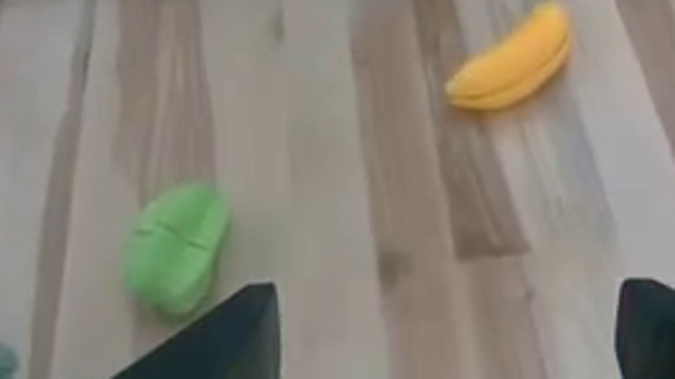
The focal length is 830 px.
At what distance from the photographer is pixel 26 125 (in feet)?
1.78

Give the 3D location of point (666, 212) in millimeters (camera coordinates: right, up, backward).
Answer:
(179, -13, -443)

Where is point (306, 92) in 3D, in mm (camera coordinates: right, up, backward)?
(-19, 61, -525)

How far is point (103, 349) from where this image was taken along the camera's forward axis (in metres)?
0.45

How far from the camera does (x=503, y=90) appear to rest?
1.585 feet

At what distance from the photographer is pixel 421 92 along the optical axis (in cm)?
51.2

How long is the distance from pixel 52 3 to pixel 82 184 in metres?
0.17

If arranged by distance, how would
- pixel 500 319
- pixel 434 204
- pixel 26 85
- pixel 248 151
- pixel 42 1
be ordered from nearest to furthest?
pixel 500 319
pixel 434 204
pixel 248 151
pixel 26 85
pixel 42 1

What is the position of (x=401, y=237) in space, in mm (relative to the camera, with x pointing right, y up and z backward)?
(36, -27, -459)

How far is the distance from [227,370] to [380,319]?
0.36 m

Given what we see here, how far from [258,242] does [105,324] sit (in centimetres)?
9.3

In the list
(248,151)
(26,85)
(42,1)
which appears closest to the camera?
(248,151)

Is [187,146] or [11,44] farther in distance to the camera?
[11,44]

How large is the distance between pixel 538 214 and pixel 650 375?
1.210ft

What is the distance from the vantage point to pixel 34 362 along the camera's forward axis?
44.9 centimetres

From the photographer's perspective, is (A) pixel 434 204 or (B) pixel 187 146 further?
(B) pixel 187 146

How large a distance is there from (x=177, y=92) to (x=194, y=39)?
0.05 meters

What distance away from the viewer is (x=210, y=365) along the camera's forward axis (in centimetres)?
8.1

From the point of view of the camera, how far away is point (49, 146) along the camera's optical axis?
53.1 cm

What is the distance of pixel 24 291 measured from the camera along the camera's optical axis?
47.5cm

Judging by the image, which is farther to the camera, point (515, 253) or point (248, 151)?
point (248, 151)

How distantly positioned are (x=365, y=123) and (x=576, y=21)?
0.15 meters

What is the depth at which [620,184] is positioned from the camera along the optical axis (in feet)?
1.50
